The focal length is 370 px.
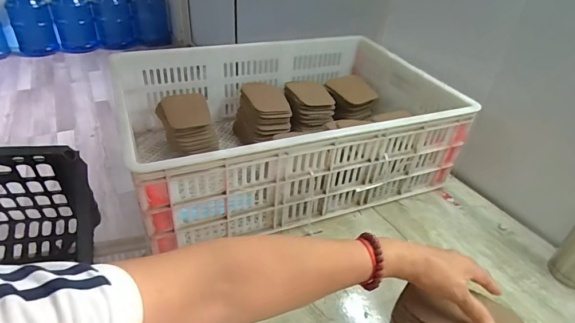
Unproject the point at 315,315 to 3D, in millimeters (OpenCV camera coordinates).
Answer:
(40, 217, 515)

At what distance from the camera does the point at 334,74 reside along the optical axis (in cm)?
101.5

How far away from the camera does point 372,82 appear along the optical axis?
964mm

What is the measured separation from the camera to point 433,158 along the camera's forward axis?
722 mm

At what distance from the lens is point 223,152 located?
494 millimetres

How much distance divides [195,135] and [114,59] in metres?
0.22

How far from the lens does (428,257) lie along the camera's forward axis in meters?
0.39

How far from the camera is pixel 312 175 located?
60.6 centimetres

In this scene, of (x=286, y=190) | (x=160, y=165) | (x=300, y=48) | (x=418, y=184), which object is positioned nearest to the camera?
(x=160, y=165)

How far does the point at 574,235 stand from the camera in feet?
1.90

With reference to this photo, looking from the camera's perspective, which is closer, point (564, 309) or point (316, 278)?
point (316, 278)

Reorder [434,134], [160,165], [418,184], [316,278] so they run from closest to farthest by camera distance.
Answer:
[316,278] < [160,165] < [434,134] < [418,184]

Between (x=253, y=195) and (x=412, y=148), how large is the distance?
0.31 metres

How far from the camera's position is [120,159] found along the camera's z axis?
1.83 metres

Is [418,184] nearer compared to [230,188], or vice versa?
[230,188]

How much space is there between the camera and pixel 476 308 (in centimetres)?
38.7

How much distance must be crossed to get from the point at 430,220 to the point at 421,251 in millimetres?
337

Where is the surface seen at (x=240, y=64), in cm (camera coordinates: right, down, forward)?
(-11.2, -23.3, 89.5)

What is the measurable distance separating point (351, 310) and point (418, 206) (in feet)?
0.98

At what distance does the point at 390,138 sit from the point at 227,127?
1.470ft

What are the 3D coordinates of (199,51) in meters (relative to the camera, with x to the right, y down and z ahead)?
(-0.194, -0.243, 0.821)

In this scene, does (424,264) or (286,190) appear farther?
(286,190)

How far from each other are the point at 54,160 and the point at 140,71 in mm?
282
